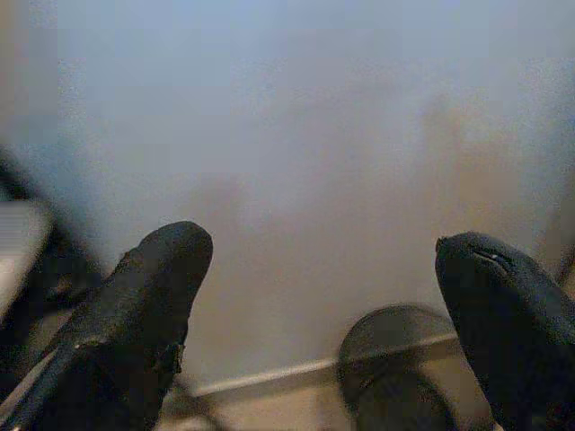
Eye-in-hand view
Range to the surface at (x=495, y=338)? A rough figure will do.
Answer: ~3 inches
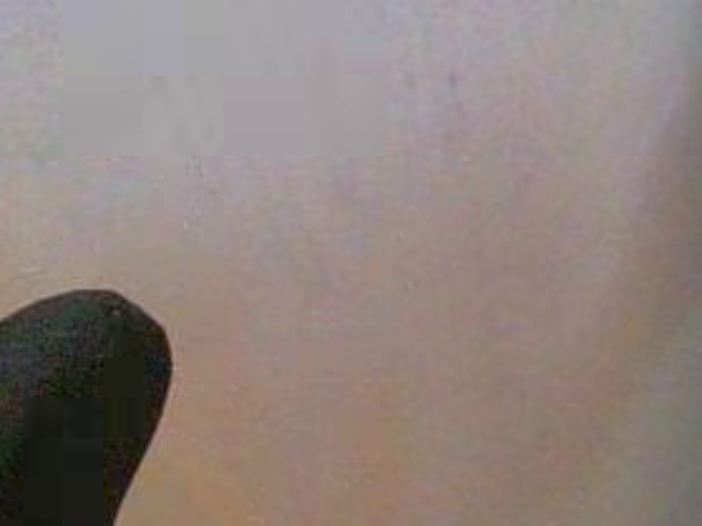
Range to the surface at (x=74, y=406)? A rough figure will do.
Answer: ~3 inches
